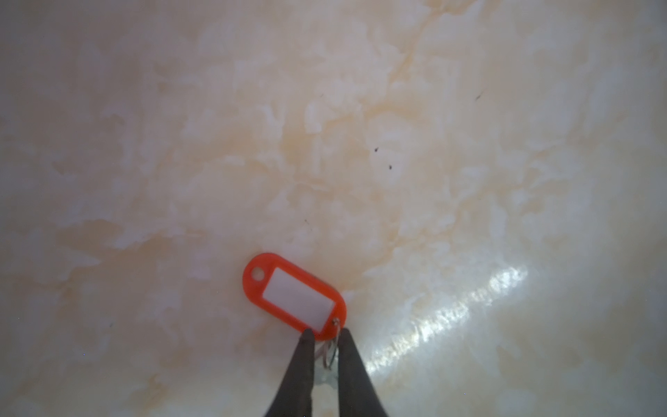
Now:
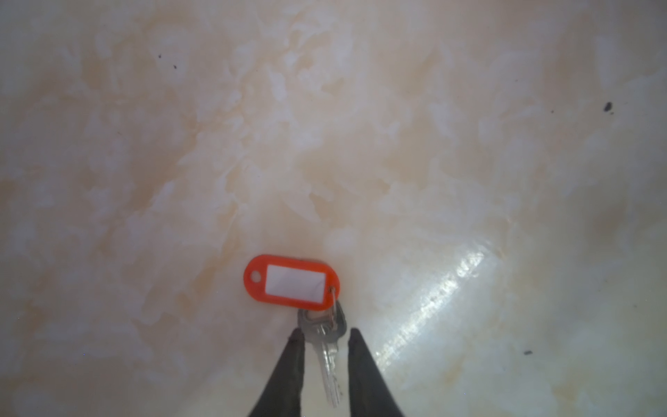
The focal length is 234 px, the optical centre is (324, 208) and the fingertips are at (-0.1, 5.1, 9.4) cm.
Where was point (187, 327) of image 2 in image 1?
out of view
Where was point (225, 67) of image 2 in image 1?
[445, 184]
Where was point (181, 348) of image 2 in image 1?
out of view
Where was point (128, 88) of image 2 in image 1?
[330, 176]
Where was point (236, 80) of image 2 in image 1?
[454, 202]
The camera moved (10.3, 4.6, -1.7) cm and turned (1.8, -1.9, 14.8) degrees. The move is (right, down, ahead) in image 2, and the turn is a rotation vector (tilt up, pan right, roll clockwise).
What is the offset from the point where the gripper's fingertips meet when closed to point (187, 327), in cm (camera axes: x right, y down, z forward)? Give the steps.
In image 1: out of view, so can't triangulate
Estimated depth ≈ 12.2 cm
Right of the camera ≈ -7.1 cm
Down from the camera ≈ 5.8 cm
From the fingertips = (right, down, depth) − fingertips = (-7.1, 5.8, 12.2) − (-0.1, 5.1, 9.4) = (-7.0, 0.7, 2.8) cm
Between the fingers? no
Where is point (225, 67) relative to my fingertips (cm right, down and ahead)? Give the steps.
In image 1: (445, 184)
Lens distortion: small
Corrected for the turn = (445, 184) rotated by (-1.8, 1.9, -14.8) degrees = (445, 160)
Parallax in x = 445 − 225 = 220 px
Pixels from centre = 445 − 324 = 121 px
Depth = (focal length × move right − pixels from centre × move ahead) / parallax = (234 × 10.3 − 121 × (-1.7)) / 220 = (2410.2 − (-205.7)) / 220 = 2615.9 / 220 = 11.9 cm
Right of the camera ≈ -5.0 cm
Down from the camera ≈ -6.7 cm
From the fingertips = (right, down, depth) − fingertips = (-5.0, -6.7, 11.9) − (-0.1, 5.1, 9.4) = (-4.9, -11.8, 2.5) cm
Between the fingers? no
